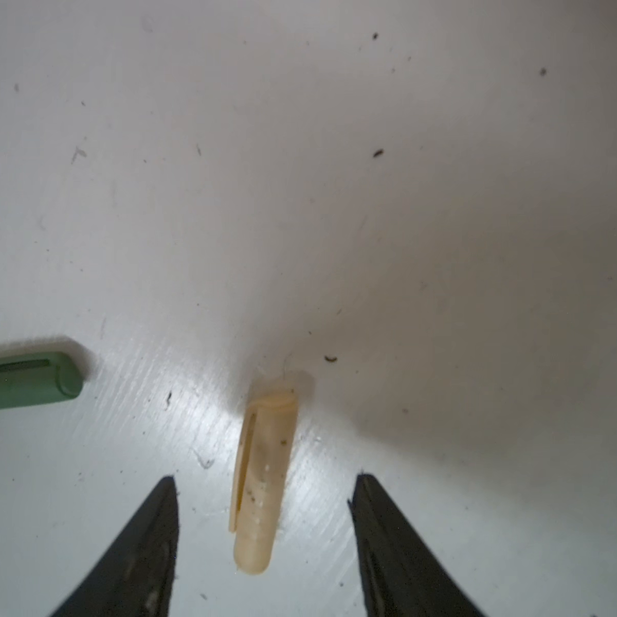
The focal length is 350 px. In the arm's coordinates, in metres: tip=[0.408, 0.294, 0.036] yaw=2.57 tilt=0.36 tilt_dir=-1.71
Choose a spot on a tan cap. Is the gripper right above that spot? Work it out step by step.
Tan cap: pixel (263, 469)
Where the gripper would land: (268, 465)
Gap right in the image ≈ -0.002 m
Gap up in the image ≈ -0.001 m
Image right, in the arm's axes = (cos(yaw), sin(yaw)) = (cos(2.57), sin(2.57)) = (-0.841, 0.541)
Image up, in the arm's axes = (-sin(yaw), cos(yaw)) = (-0.541, -0.841)
Move = gap right * image right + gap up * image up = -0.002 * (-0.841, 0.541) + (-0.001) * (-0.541, -0.841) = (0.002, 0.000) m
Target = tip + move = (0.408, 0.294) + (0.002, 0.000) = (0.410, 0.294) m
Length of the move = sqrt(0.002^2 + 0.000^2) = 0.002 m
Lined up (within 0.02 m)? 0.002 < 0.02, so yes
